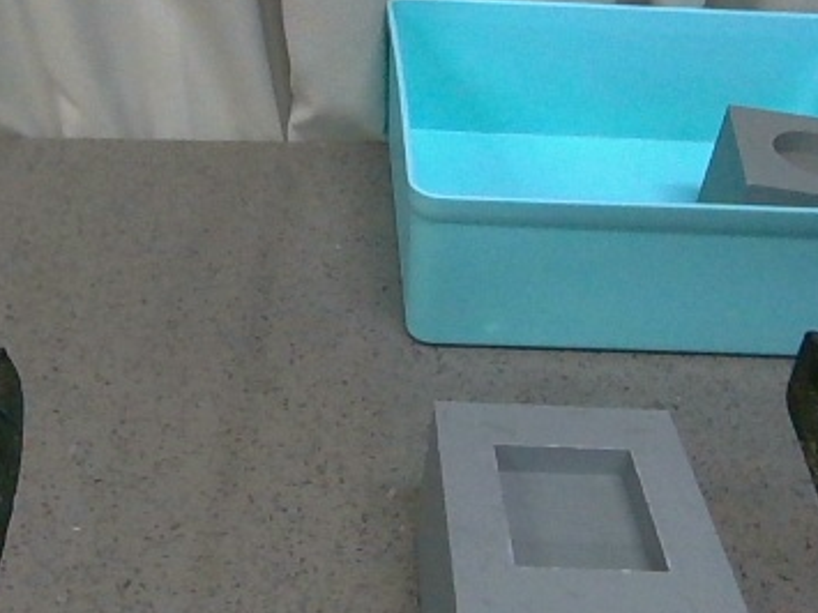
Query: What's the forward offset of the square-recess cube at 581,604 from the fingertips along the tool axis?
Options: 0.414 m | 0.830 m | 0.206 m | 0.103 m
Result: 0.103 m
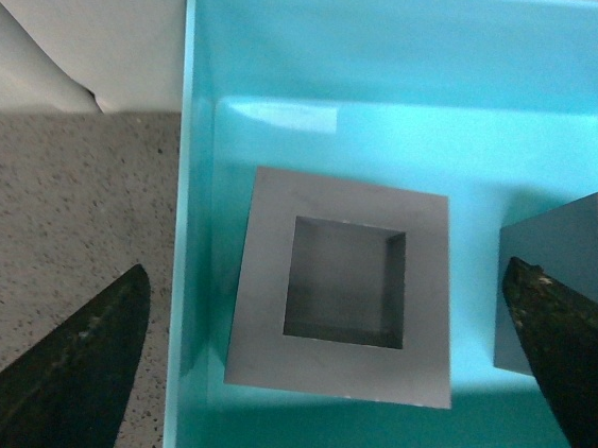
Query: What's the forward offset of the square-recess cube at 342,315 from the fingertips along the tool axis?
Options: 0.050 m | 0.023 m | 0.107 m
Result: 0.050 m
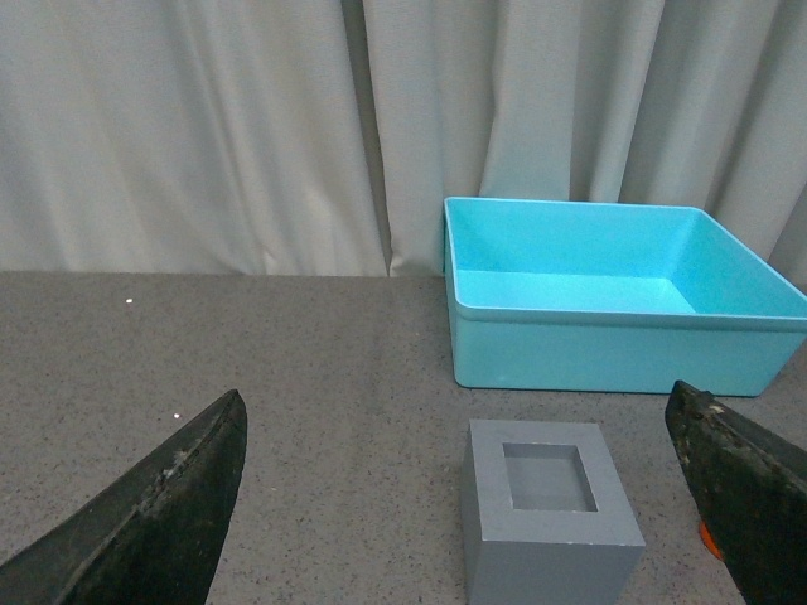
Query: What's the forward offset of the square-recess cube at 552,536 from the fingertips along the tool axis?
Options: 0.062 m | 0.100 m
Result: 0.100 m
